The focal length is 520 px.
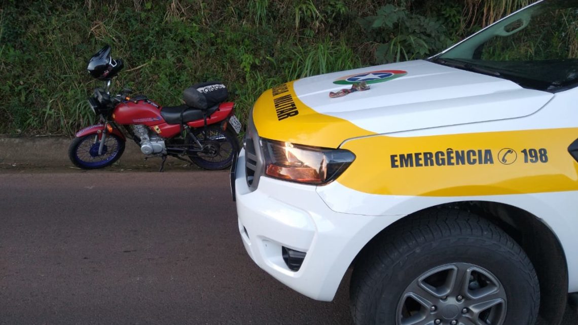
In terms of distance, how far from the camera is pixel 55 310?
3289mm

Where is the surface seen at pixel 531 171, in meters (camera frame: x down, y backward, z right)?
(0.04, -2.31, 1.08)

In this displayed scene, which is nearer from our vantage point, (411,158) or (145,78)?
(411,158)

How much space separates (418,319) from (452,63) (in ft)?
6.13

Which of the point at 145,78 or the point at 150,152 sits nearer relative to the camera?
the point at 150,152

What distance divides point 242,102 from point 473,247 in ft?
17.1

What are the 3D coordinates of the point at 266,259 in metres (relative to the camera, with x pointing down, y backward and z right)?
(0.50, -2.68, -0.11)

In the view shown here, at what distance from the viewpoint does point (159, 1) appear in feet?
26.3

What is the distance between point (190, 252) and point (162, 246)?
263 mm

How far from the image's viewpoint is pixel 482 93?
2.60 meters

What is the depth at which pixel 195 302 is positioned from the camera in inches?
132

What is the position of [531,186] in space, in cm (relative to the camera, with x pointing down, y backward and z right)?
(11, -231, 108)

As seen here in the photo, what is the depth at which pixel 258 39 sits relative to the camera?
25.6 feet

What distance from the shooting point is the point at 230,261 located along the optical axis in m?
3.89

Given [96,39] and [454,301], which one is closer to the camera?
[454,301]

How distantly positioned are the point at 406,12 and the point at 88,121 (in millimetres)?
4728

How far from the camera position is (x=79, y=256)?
3975 mm

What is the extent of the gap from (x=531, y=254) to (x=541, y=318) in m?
0.52

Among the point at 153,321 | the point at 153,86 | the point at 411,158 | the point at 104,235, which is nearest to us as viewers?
the point at 411,158

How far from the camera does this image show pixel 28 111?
725cm

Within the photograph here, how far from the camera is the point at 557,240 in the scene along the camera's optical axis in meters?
2.43

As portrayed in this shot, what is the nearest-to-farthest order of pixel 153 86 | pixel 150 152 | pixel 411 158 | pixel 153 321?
1. pixel 411 158
2. pixel 153 321
3. pixel 150 152
4. pixel 153 86

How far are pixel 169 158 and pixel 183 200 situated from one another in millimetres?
1733
